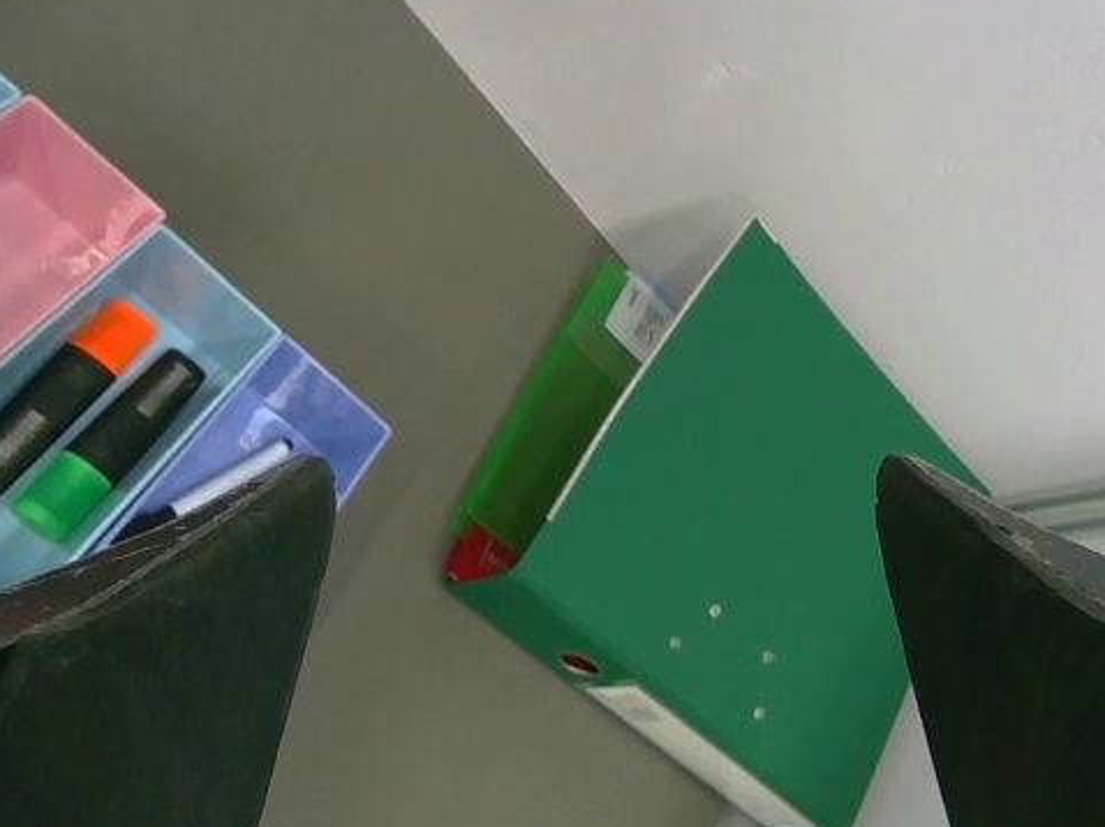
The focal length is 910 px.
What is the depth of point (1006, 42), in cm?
50.2
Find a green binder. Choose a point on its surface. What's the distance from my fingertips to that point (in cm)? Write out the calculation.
Where the fingertips would meet: pixel (603, 470), depth: about 14.9 cm
Green binder: pixel (701, 576), depth: about 55.3 cm
Forward = object depth - fingertip depth = 55.3 - 14.9 = 40.4 cm
Right of the fingertips: about 5.0 cm
Down from the fingertips: about 12.0 cm
Distance = sqrt(forward^2 + right^2 + down^2) = sqrt(40.4^2 + 5.0^2 + 12.0^2) = 42.4 cm
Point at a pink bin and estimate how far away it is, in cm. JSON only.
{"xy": [17, 213], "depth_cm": 43.5}
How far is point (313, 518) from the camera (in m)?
0.137
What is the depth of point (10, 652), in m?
0.070
